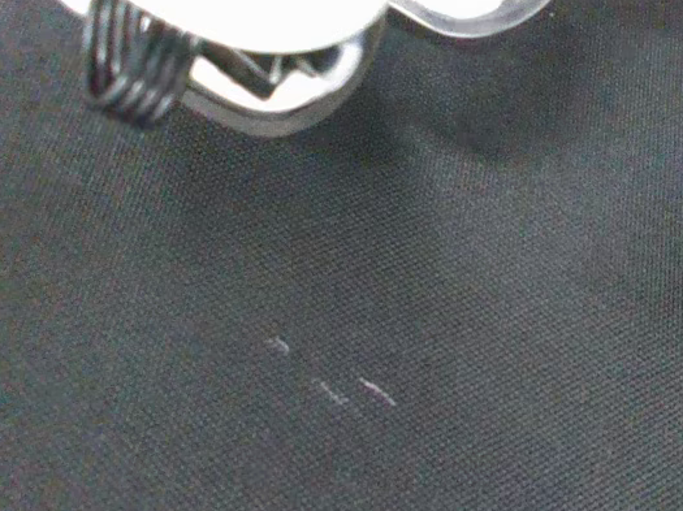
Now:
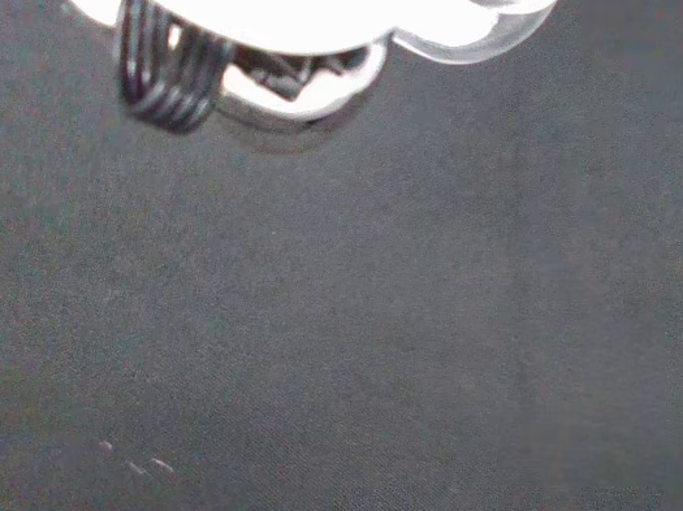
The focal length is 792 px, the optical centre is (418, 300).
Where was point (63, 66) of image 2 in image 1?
out of view
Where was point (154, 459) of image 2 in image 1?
[357, 379]
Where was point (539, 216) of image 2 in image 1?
out of view
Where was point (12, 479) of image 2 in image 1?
[111, 390]
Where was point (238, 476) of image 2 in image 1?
[500, 424]
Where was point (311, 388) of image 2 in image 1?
[619, 281]
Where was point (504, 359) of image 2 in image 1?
out of view
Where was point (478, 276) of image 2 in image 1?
out of view
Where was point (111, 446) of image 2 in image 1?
[284, 349]
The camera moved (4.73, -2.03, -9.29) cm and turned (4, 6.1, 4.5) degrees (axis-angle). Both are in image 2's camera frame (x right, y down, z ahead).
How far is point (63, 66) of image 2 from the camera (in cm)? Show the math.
In image 1: out of view, so can't triangulate
Depth ≈ 24.4 cm
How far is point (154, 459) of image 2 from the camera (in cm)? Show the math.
In image 1: (357, 379)
Lens distortion: small
With the camera's turn undone = (357, 379) rotated by (-4, -6.1, -4.5) degrees = (279, 445)
Parallax in x = 279 - 154 = 125 px
Pixels from centre = 279 - 418 = -139 px
Depth = (focal length · move right - pixels from centre · move ahead) / parallax = (792 · 4.73 - (-139) · (-9.29)) / 125 = (3746.16 - 1291.31) / 125 = 2454.85 / 125 = 19.6 cm
